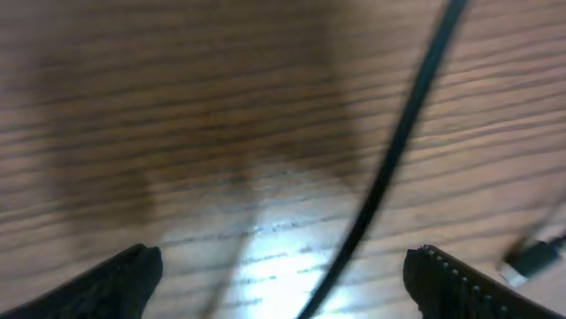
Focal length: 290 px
Estimate the distance between the camera and the plug at (531, 260).
Answer: 15.0 cm.
Please say if the plug at (531, 260) is on the left or right of the tool.
Answer: Right.
